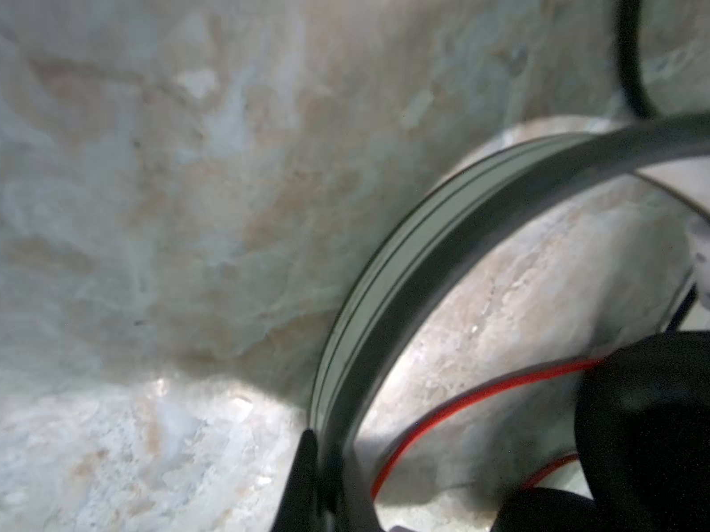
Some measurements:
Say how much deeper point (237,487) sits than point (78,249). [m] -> Measured from the camera, point (237,487) sits behind point (78,249) by 0.041 m.
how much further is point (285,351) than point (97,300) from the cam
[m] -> The additional distance from the camera to point (285,351), beyond point (97,300), is 0.024 m.
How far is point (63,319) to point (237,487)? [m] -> As the crow flies, point (63,319) to point (237,487) is 0.080 m.
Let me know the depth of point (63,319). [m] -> Point (63,319) lies at roughly 0.067 m from the camera.
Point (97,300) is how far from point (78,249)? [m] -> Between point (78,249) and point (97,300), the distance is 0.013 m.
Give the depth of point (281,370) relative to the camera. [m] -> Point (281,370) is at a depth of 0.094 m.
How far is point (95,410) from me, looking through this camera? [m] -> Point (95,410) appears at a camera distance of 0.077 m.
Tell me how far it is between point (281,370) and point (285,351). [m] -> Point (281,370) and point (285,351) are 0.007 m apart.
